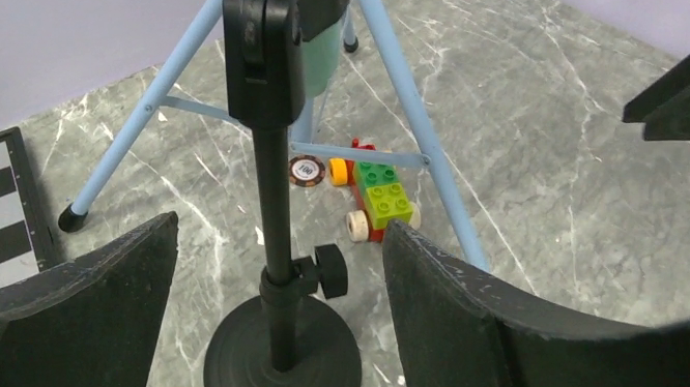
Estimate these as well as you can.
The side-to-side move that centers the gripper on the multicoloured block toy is 3.0 in to the right.
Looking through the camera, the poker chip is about 17.9 in away.
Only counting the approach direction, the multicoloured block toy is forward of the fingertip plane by 5.3 in.
